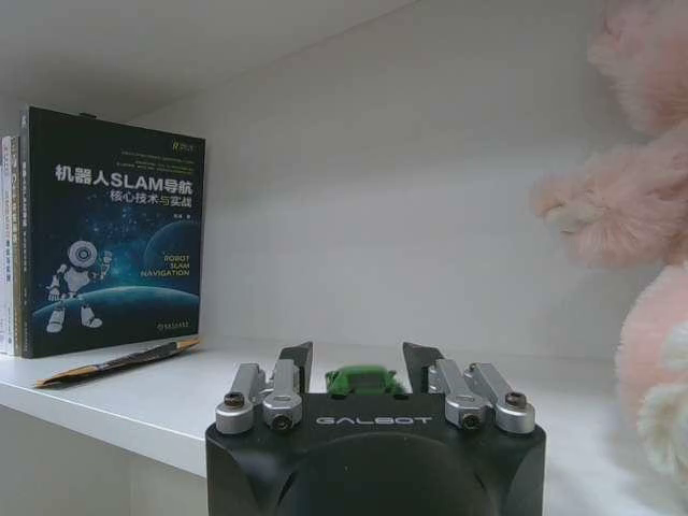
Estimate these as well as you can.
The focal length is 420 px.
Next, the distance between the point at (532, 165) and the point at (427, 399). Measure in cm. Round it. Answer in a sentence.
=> The direct distance between the point at (532, 165) and the point at (427, 399) works out to 26 centimeters.
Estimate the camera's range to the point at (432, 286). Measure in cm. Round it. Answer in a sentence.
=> In camera coordinates, the point at (432, 286) has a depth of 38 centimeters.
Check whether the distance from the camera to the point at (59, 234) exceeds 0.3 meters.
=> yes
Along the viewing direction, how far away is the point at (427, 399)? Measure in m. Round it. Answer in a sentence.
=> In this image, the depth of the point at (427, 399) is roughly 0.13 meters.
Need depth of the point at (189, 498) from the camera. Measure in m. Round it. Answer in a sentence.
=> The camera sees the point at (189, 498) at a depth of 0.57 meters.
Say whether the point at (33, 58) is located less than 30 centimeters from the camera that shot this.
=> no
